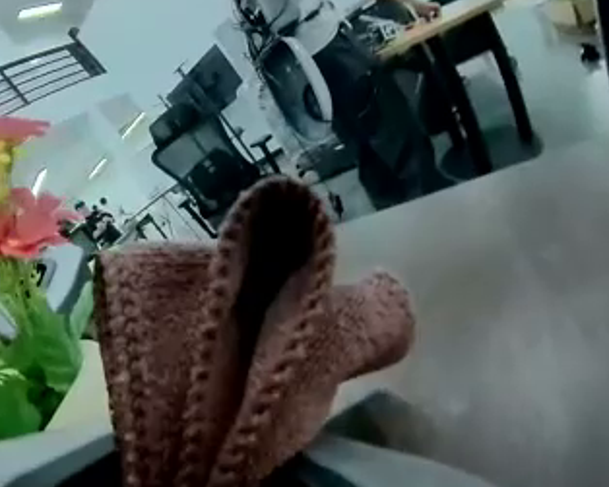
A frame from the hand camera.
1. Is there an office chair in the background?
Yes, a dark one.
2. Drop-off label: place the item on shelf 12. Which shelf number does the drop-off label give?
The label gives shelf number 12.
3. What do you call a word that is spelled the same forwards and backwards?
A word that reads the same in both directions is called a palindrome.
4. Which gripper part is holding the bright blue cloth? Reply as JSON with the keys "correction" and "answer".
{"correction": "The cloth is brown, not bright blue.", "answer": "It appears to be held between the jaws at the bottom of the view."}
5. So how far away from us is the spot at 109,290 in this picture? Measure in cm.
5.7 centimetres
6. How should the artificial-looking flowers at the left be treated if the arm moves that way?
Avoid bumping the petals and leaves.
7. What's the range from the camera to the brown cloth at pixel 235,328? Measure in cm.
6.2 centimetres
